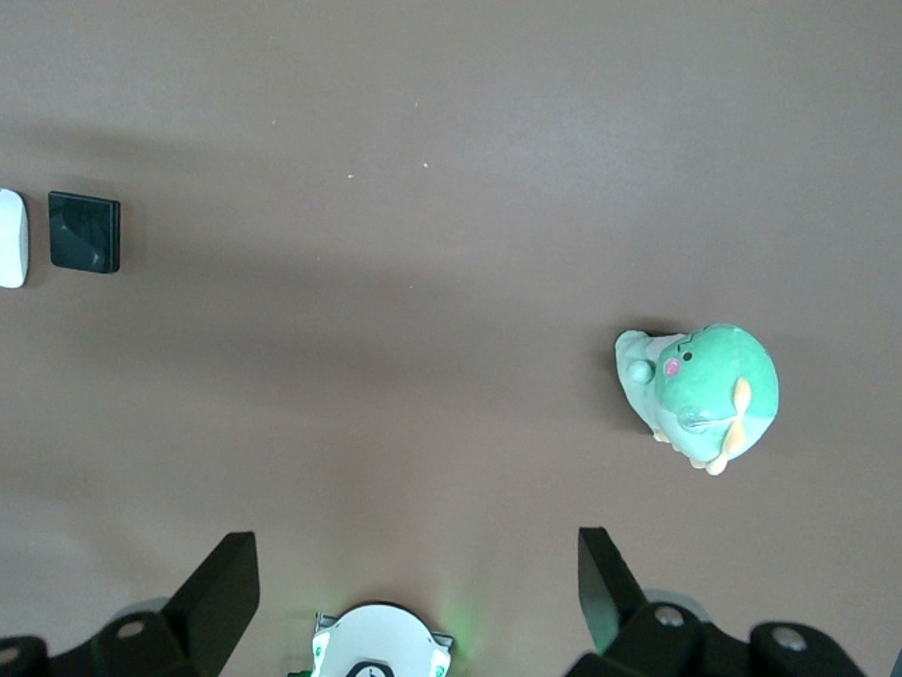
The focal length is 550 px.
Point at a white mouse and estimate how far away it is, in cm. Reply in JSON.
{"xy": [14, 219], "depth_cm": 61.0}
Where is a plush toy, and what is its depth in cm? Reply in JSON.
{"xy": [702, 388], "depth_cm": 45.8}
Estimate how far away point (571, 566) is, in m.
0.698
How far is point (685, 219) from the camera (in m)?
0.584
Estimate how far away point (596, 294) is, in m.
0.610
